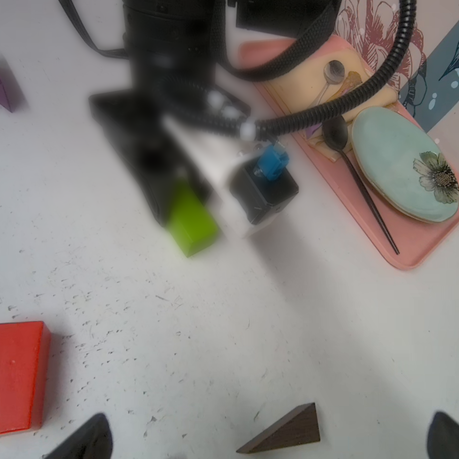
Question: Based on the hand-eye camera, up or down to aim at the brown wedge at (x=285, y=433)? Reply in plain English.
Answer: Down in the wrist-cam view.

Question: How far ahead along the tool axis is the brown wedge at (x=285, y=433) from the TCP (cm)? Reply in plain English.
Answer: Roughly 9.2 centimeters.

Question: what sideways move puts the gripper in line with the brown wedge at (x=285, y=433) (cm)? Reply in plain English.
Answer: 0.9 centimeters right or so.

